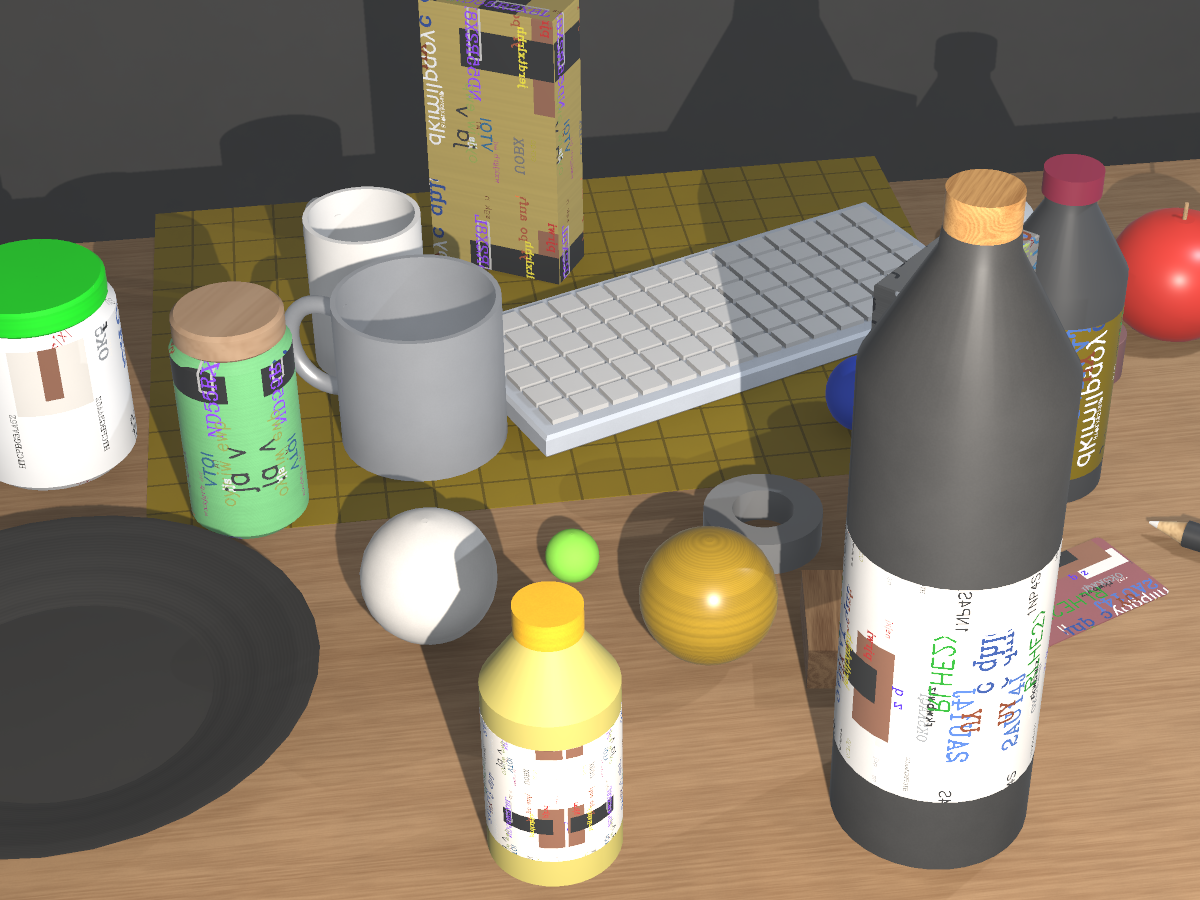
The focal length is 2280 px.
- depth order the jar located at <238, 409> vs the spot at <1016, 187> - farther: the jar located at <238, 409>
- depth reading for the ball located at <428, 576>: 1.08 m
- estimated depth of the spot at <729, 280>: 1.36 m
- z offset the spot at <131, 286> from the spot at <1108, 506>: 0.20 m
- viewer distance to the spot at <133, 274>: 1.41 m
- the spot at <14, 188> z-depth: 1.75 m
